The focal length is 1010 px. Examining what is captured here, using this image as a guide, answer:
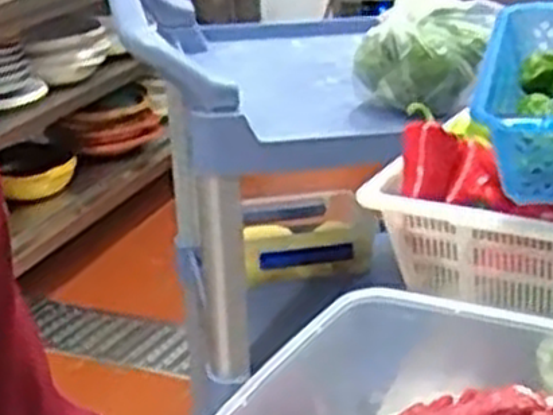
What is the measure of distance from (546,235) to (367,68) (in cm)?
43.9

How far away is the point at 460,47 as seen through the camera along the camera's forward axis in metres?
1.103

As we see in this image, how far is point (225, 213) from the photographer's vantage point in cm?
116.0

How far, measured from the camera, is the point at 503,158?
73.5 cm

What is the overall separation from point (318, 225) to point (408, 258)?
71.1 cm

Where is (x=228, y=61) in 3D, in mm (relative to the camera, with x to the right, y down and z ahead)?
(-71, -215, 1525)

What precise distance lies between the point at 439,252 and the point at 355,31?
0.636 metres

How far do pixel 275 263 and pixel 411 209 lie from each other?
0.681 metres

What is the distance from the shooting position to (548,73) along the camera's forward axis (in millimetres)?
929

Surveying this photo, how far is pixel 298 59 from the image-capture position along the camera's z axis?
149.9 centimetres

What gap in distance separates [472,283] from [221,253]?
39.9cm

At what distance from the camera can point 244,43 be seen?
5.002 feet

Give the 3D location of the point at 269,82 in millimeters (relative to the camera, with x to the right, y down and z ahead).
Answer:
(-9, -179, 1490)

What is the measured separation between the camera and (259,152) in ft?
3.521

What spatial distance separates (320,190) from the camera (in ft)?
5.348

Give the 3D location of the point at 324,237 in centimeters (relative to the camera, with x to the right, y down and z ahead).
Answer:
(7.6, 4.8, 157.2)

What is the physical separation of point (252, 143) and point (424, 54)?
206 millimetres

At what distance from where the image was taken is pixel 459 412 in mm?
595
